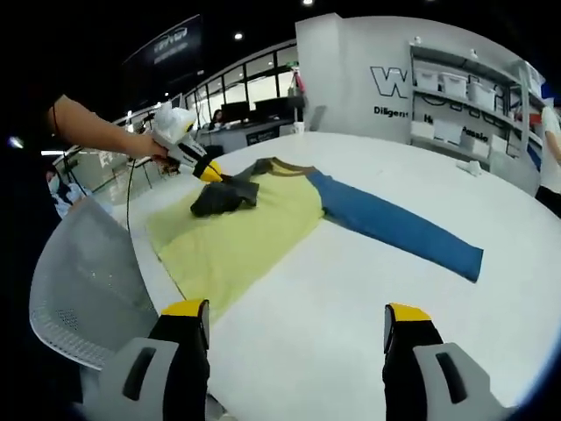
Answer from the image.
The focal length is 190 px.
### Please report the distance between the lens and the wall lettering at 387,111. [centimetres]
around 201.4 cm

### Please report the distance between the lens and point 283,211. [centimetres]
around 33.8 cm

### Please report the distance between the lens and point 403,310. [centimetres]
around 8.4 cm

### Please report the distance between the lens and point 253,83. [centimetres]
around 354.8 cm

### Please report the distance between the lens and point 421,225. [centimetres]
around 26.7 cm

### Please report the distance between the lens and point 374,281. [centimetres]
around 19.7 cm

